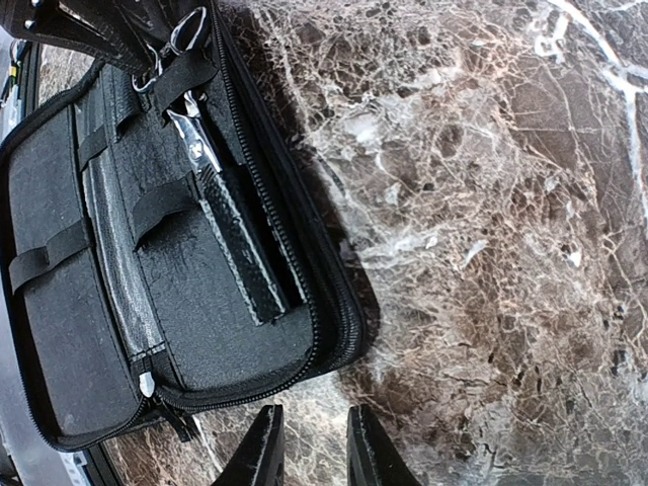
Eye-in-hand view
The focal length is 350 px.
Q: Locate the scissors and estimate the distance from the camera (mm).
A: (x=197, y=141), 126 millimeters
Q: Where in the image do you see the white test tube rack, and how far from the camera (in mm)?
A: no white test tube rack in this image
